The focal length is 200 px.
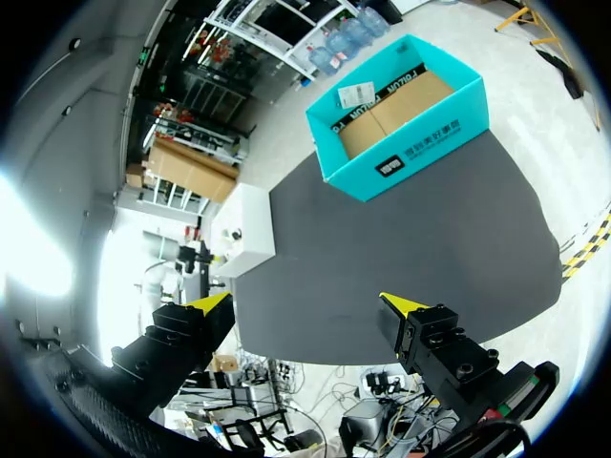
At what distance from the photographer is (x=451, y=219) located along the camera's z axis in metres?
0.34

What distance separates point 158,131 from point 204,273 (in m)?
2.66

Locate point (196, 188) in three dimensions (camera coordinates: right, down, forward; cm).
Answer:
(-215.3, -71.1, 347.8)

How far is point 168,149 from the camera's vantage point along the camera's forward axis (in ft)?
8.83

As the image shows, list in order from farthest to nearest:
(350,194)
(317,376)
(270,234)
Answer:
(317,376) > (270,234) > (350,194)

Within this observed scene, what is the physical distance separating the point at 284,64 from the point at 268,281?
11.333ft

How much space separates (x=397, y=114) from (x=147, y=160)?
492.2 centimetres

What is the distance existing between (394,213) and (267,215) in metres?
0.53

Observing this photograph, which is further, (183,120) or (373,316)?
(183,120)

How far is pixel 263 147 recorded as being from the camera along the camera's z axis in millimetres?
2948

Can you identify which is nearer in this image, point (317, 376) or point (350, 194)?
point (350, 194)

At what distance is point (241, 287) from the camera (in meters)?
0.93

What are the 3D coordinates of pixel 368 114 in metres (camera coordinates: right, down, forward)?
(0.192, -0.341, 0.541)

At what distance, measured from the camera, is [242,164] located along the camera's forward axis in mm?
3480

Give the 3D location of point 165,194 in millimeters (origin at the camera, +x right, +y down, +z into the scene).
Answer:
(-3691, -805, 4316)

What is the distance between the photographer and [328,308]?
1.737 ft

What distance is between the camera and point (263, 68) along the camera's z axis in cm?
262.6

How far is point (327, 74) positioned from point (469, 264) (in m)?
2.65

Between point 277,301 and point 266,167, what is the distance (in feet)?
7.61

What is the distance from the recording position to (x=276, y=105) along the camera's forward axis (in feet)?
9.99

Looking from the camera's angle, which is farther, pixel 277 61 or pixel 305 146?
pixel 277 61

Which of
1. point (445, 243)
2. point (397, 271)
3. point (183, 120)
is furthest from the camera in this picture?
point (183, 120)

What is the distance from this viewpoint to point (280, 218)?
2.587ft
